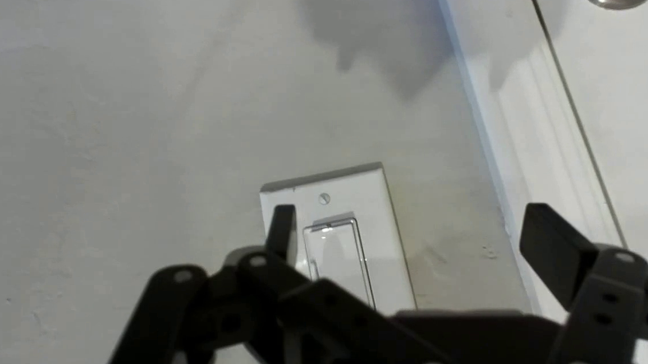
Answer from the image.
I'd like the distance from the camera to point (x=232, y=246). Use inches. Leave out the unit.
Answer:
10.6
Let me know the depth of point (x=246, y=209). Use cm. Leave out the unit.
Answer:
27.4
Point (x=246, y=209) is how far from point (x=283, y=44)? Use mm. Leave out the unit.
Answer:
121
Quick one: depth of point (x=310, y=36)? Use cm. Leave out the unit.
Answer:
30.0
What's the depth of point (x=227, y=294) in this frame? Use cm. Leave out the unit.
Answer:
11.1
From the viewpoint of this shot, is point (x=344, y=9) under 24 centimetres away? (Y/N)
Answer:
N
